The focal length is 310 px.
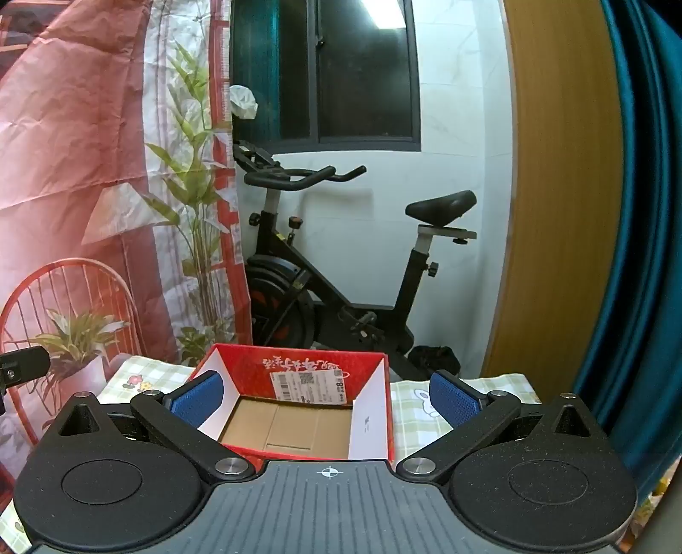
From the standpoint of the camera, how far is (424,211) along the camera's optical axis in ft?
3.163

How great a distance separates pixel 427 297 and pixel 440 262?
17.1 centimetres

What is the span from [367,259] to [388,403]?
1.046 metres

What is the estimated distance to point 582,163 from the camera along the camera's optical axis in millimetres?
491

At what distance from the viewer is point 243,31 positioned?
130.6cm

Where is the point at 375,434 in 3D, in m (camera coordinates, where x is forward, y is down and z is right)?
(0.390, 0.180, 0.065)

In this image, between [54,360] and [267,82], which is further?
[267,82]

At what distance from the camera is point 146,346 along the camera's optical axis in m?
0.780

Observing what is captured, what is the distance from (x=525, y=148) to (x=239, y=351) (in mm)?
725

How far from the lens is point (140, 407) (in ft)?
0.244

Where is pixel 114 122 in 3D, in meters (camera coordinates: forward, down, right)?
(0.548, -0.419, -0.505)

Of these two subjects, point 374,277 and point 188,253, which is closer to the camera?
point 188,253

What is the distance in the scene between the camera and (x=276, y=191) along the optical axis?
3.755 feet

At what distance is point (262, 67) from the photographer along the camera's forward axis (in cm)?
138.7

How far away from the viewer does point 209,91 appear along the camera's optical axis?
82.0 centimetres

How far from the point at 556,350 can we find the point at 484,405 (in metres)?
0.817

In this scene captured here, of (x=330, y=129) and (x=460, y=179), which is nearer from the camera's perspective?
(x=460, y=179)

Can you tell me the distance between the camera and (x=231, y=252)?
1085 mm

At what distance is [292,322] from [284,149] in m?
0.845

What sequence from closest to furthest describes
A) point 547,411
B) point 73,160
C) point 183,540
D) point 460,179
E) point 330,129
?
point 183,540 < point 547,411 < point 73,160 < point 460,179 < point 330,129

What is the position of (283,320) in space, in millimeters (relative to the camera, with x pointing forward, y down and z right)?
(1313, 91, -176)

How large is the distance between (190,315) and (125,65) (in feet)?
2.515

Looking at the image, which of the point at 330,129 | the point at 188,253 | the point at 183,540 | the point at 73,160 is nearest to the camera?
the point at 183,540
